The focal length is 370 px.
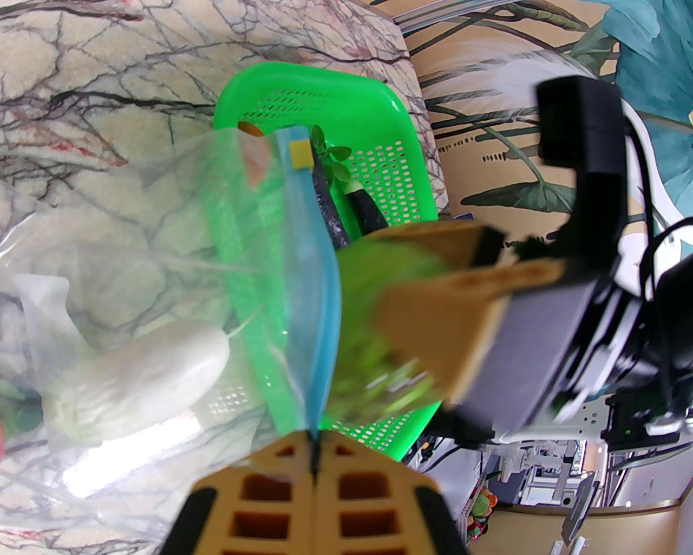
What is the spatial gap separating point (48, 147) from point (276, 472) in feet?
0.83

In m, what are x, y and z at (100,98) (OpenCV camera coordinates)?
(-0.165, -0.129, 0.218)

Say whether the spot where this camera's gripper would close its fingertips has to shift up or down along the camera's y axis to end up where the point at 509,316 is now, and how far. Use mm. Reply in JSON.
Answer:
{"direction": "up", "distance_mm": 32}

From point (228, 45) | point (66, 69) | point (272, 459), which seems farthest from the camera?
point (228, 45)

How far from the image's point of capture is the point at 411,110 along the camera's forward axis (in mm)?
607

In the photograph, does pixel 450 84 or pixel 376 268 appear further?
pixel 450 84

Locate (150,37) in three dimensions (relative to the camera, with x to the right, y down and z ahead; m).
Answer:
(-0.147, -0.204, 0.245)

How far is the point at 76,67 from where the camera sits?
0.20 meters

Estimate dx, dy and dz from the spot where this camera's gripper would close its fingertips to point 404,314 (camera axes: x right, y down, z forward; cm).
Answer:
(3.3, -3.1, 1.7)

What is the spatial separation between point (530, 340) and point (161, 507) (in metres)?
0.29

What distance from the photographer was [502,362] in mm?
91

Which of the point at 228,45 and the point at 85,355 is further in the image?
the point at 228,45

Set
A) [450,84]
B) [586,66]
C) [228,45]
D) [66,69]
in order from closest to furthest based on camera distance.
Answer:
[66,69], [228,45], [586,66], [450,84]

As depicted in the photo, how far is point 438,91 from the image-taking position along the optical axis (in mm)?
692

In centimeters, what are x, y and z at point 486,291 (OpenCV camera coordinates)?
(4.7, 0.7, 9.1)

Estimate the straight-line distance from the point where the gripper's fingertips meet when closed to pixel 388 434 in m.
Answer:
0.30

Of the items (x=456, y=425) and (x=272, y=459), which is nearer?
(x=272, y=459)

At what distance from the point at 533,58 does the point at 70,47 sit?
0.77m

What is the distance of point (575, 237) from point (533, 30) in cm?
69.6

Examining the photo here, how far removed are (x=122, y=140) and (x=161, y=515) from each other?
30.6 cm

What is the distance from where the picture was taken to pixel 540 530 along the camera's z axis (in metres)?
2.06

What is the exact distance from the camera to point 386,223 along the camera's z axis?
1.328 ft

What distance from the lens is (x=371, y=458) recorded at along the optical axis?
7.3 cm

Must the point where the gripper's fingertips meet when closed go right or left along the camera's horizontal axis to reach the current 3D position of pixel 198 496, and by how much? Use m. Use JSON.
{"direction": "left", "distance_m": 0.018}

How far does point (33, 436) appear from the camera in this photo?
0.16 metres

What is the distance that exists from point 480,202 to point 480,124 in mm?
170

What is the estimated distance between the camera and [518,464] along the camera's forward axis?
3.787ft
